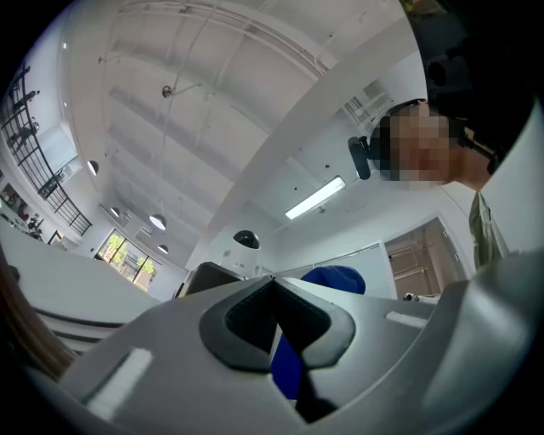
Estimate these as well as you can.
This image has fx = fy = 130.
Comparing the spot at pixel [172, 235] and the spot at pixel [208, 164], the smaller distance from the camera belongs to the spot at pixel [208, 164].
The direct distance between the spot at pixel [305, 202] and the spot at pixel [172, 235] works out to 19 feet.
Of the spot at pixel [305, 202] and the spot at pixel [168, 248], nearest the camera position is the spot at pixel [305, 202].
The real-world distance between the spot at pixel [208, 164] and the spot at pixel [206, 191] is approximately 3 feet.
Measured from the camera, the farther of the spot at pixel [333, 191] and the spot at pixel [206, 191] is the spot at pixel [206, 191].
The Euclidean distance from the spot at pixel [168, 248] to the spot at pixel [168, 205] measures 8 feet.
